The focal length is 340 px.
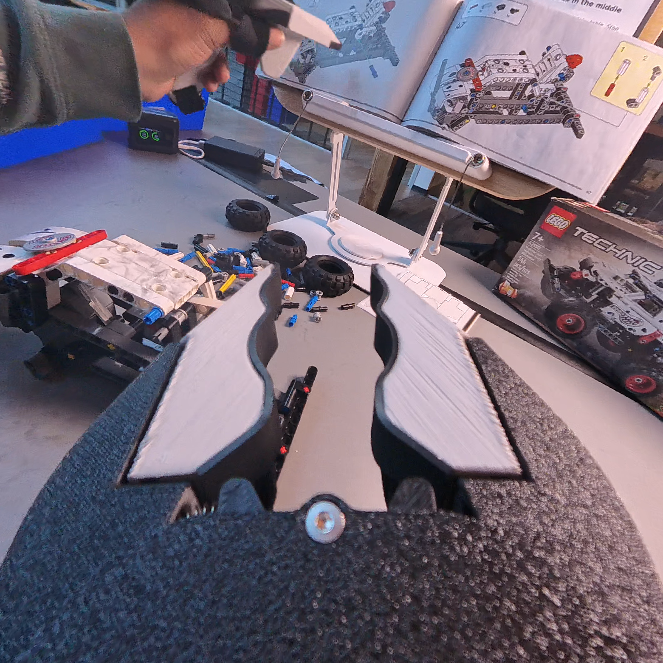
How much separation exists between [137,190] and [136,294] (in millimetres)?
349

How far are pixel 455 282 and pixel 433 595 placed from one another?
476 mm

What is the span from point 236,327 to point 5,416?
180 mm

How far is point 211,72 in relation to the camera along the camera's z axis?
295 millimetres

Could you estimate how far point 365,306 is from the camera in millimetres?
367

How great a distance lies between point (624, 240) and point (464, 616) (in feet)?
1.466

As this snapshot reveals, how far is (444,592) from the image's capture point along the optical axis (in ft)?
0.158

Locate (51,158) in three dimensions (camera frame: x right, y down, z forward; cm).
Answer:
(-37.3, -23.4, 43.0)

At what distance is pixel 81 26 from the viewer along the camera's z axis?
0.719ft

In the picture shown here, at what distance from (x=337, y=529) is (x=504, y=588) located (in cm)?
2.3

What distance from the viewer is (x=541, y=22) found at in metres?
0.269

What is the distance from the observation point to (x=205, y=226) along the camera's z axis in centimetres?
40.7

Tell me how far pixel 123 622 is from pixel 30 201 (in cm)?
45.2

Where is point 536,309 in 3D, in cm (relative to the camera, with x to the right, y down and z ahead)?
(26.2, -3.3, 44.1)

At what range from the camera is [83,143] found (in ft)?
1.602

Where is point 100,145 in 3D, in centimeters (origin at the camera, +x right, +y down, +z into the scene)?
(-36.3, -29.6, 50.6)

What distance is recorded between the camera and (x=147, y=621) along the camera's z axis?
4.5cm

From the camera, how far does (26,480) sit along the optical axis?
17.0cm
